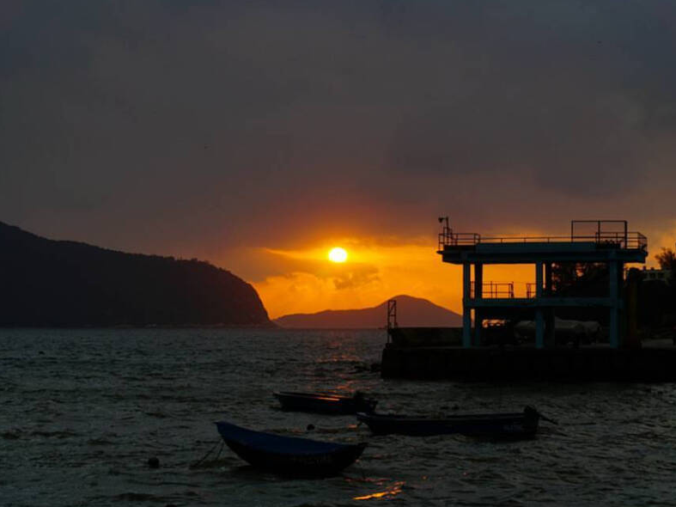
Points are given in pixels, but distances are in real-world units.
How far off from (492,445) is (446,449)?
6.68ft

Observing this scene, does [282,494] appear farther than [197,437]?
No

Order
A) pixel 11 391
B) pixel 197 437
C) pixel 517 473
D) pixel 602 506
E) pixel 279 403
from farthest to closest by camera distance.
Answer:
pixel 11 391
pixel 279 403
pixel 197 437
pixel 517 473
pixel 602 506

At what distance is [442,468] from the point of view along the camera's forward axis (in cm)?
2805

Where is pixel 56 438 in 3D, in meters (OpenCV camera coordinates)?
(-11.50, 7.56, 36.43)

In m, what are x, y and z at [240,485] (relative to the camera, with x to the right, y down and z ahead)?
(-2.73, 6.54, 25.10)

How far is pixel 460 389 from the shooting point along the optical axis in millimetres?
58720

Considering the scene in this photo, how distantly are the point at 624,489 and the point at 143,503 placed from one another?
43.2ft

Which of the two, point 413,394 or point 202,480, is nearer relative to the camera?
point 202,480

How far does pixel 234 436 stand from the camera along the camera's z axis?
27.2m

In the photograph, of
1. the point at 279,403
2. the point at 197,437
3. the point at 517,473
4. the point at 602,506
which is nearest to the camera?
the point at 602,506

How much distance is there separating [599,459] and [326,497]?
36.9 ft

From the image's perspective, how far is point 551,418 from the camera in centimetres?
4226

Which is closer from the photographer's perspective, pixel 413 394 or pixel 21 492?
pixel 21 492

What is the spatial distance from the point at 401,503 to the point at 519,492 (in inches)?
140

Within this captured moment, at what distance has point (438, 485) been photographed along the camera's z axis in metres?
25.5

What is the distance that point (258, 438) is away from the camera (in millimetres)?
26910

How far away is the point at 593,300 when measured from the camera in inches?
2567

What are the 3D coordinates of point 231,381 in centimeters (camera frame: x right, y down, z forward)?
(-896, 1074, 7517)

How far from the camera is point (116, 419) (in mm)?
43863

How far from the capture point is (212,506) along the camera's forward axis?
22.7 meters

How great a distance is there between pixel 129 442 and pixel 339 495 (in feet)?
45.8

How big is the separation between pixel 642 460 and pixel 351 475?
1047 cm
